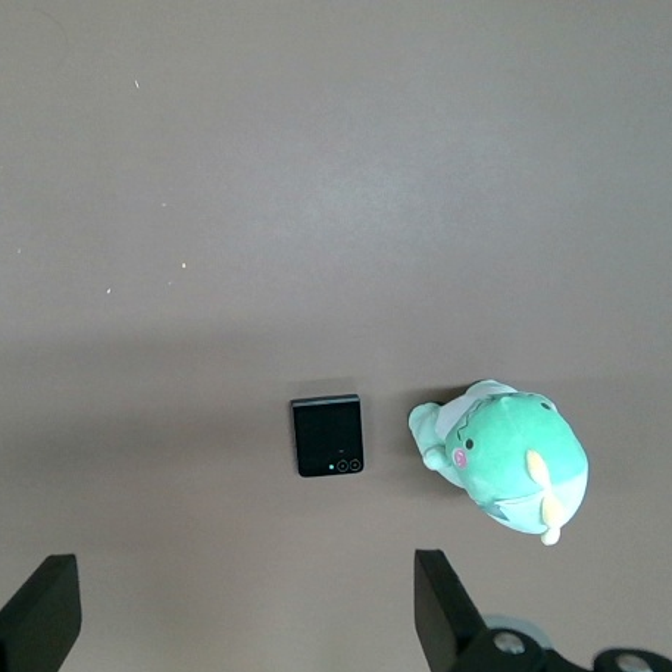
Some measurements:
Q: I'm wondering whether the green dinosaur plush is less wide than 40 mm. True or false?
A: false
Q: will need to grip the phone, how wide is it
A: 71 mm
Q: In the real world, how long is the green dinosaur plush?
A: 143 mm
